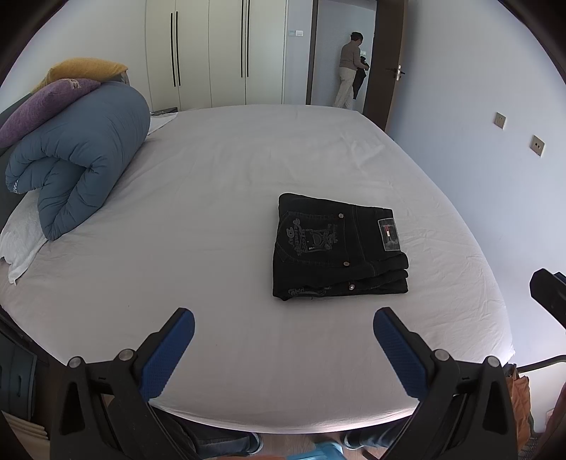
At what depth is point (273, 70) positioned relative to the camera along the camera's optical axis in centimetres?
197.6

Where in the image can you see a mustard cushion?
(85, 69)

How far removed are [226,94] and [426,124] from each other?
2268 mm

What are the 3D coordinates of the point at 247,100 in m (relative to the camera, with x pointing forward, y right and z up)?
(2.248, -0.449, 1.764)

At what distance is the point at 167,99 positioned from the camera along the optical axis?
2046mm

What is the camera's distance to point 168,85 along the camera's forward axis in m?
1.909

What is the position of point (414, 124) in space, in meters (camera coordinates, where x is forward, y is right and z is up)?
(1.693, 1.350, 1.223)

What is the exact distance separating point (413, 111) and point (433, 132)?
411mm

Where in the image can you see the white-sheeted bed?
(212, 212)

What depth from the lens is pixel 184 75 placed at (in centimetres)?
186.0

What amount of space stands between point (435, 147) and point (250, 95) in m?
2.155

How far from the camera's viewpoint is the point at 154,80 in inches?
70.83

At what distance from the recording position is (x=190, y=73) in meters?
1.855

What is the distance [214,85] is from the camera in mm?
2033

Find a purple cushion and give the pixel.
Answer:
[42,106]

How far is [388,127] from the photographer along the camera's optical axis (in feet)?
7.029

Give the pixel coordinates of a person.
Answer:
(350, 71)
